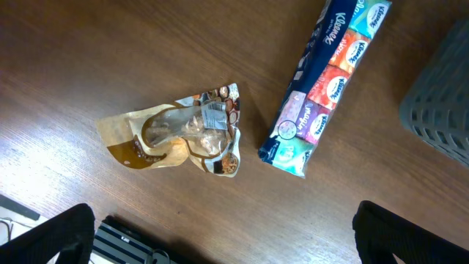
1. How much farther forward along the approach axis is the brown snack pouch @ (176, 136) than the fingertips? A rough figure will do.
242 millimetres
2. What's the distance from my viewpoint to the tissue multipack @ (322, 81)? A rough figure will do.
321 millimetres
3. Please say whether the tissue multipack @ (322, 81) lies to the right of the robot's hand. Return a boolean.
true
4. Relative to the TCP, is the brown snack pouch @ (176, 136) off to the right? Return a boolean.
false
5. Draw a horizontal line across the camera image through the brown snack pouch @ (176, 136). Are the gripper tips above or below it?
below
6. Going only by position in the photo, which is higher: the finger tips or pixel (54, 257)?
the finger tips
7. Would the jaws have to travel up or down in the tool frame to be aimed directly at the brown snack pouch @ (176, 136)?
down
